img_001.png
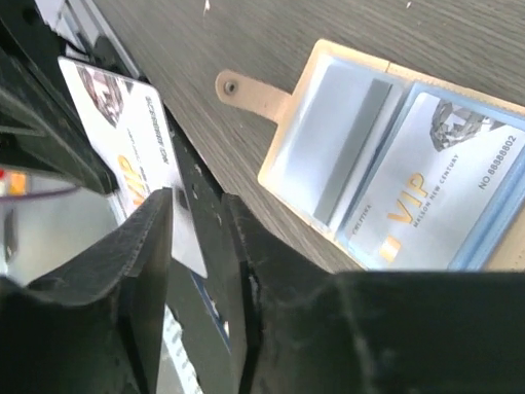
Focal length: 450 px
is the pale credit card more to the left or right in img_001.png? Right.
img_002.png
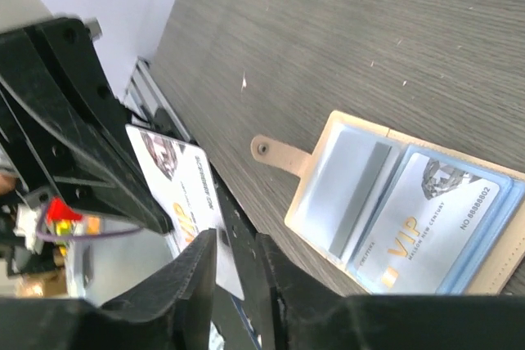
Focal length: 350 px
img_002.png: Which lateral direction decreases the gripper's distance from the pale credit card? Right.
